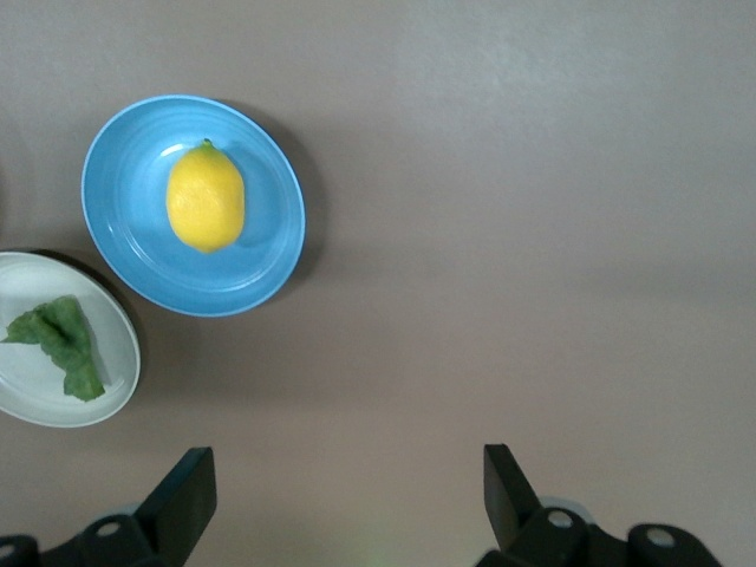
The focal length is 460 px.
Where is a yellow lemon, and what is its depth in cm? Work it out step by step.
Location: (204, 197)
Edge pixels: (205, 139), (205, 251)
Span in the image = 251 - 139 = 112 px
True span: about 9.0 cm
Distance = focal length * true span / span in the image = 460 * 9.0 / 112 = 37.0 cm
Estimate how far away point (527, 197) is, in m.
0.41
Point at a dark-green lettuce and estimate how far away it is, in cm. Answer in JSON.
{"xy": [59, 337], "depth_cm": 44.8}
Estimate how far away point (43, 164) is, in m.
0.41
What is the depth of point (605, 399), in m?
0.48
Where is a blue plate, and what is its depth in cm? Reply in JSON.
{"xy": [130, 178], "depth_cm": 40.3}
